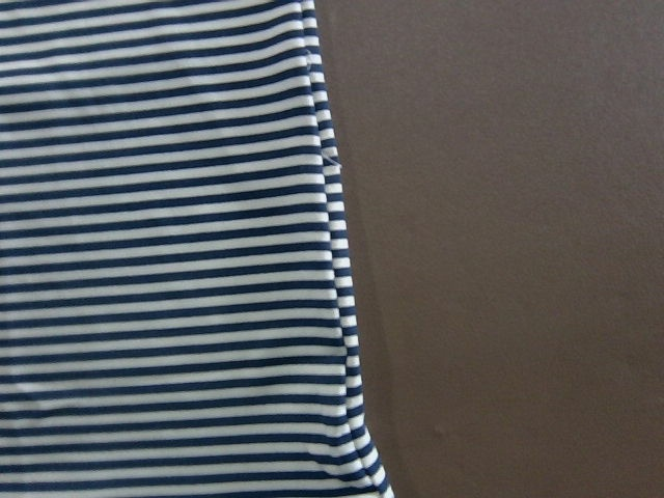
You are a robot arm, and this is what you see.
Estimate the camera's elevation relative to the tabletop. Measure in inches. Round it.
7 inches

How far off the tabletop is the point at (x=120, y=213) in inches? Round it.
0 inches

